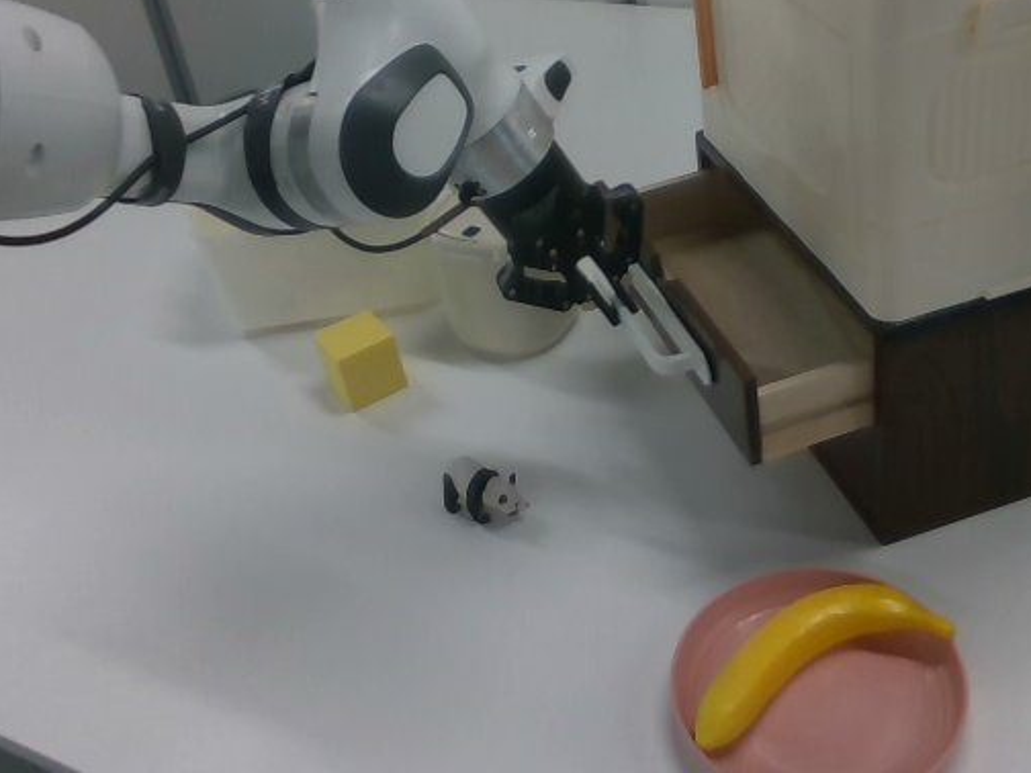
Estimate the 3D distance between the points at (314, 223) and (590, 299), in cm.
25.3
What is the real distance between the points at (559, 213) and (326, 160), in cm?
20.4
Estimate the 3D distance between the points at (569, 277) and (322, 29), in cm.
27.9
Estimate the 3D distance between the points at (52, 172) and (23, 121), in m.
0.03
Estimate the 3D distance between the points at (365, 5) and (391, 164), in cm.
10.2
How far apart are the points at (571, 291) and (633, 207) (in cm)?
8.5
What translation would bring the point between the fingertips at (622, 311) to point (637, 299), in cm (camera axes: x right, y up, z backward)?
1.1, 1.0, 1.2
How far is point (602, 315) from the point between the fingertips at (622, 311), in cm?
2.2
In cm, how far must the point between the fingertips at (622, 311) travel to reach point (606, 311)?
2.4
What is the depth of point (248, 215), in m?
0.81
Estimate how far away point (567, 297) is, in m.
0.96
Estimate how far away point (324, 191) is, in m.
0.76
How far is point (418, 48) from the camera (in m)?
0.77
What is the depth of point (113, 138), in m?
0.61
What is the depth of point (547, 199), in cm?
88.3
